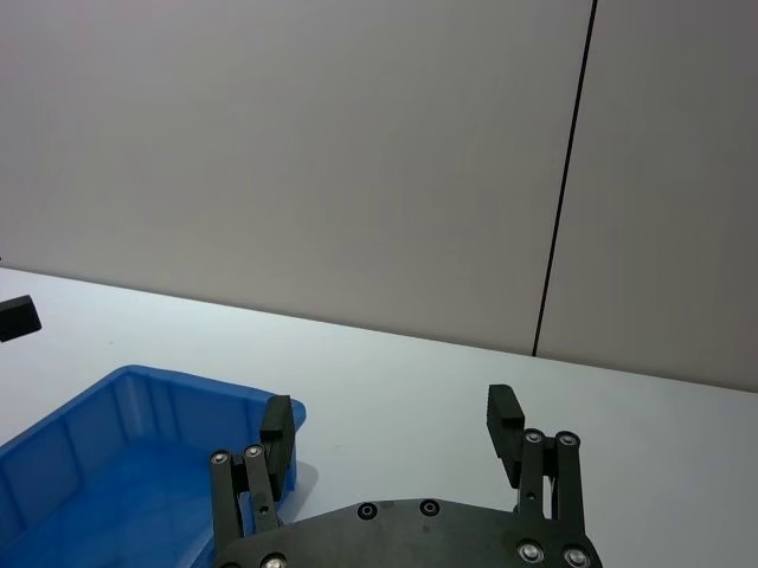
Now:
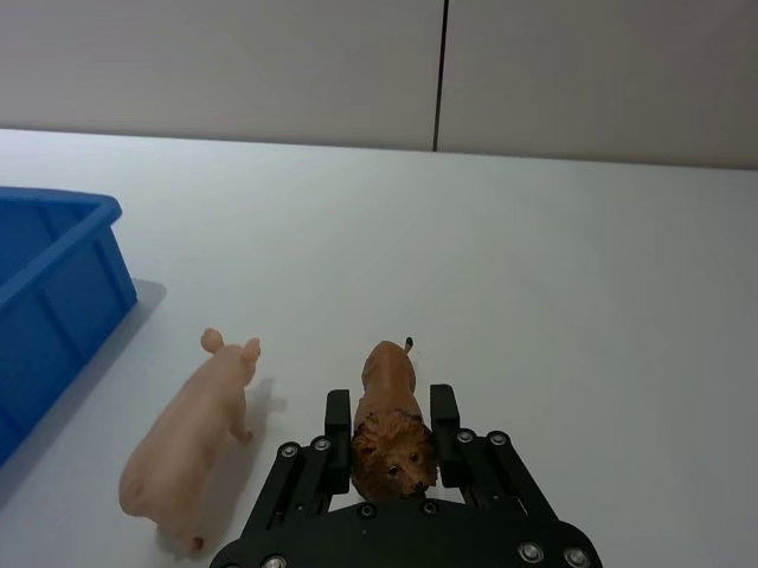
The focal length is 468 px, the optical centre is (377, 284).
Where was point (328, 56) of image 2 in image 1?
[450, 274]
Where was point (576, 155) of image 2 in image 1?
[666, 371]
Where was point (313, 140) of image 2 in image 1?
[428, 334]
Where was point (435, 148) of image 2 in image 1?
[534, 352]
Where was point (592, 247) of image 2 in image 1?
[691, 477]
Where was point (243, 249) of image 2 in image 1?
[378, 440]
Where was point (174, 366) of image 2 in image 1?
hidden
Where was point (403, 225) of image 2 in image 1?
hidden
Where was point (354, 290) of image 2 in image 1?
[476, 496]
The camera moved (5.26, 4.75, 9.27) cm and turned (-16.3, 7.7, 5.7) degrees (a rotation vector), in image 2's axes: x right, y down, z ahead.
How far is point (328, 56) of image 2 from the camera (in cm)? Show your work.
Match in image 1: (450, 274)
Lens distortion: small
Without the rotation = (450, 274) rotated by (16.3, -7.7, -5.7) degrees = (380, 133)
Parallax in y = 133 - 56 = 77 px
Pixels from centre = 133 - 284 = -151 px
Depth = (focal length * move down - pixels from centre * move ahead) / parallax = (468 * 4.75 - (-151) * 9.27) / 77 = (2223 - (-1399.77)) / 77 = 3622.77 / 77 = 47.0 cm
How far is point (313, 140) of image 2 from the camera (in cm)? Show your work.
Match in image 1: (428, 334)
Lens distortion: small
Without the rotation = (428, 334) rotated by (16.3, -7.7, -5.7) degrees = (363, 198)
Parallax in y = 198 - 140 = 58 px
Pixels from centre = 198 - 284 = -86 px
Depth = (focal length * move down - pixels from centre * move ahead) / parallax = (468 * 4.75 - (-86) * 9.27) / 58 = (2223 - (-797.22)) / 58 = 3020.22 / 58 = 52.1 cm
